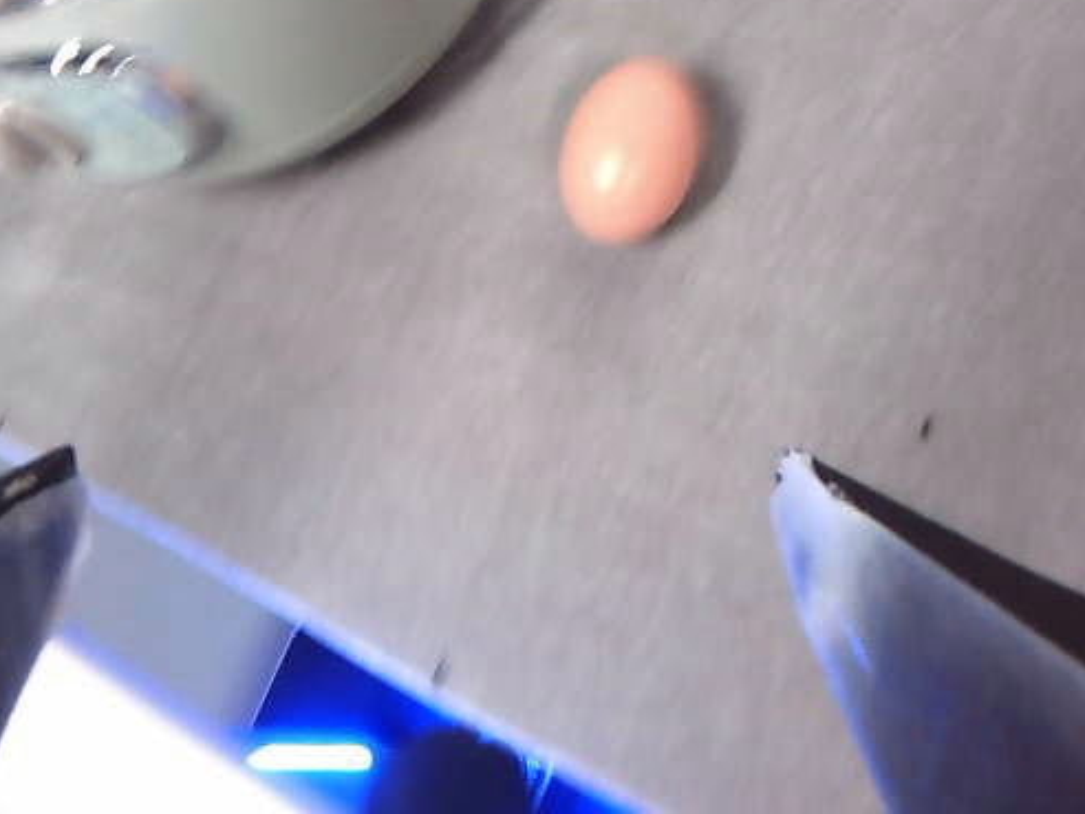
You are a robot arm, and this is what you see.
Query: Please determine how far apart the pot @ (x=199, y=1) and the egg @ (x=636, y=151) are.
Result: 0.137 m
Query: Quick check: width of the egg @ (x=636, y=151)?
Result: 0.045 m
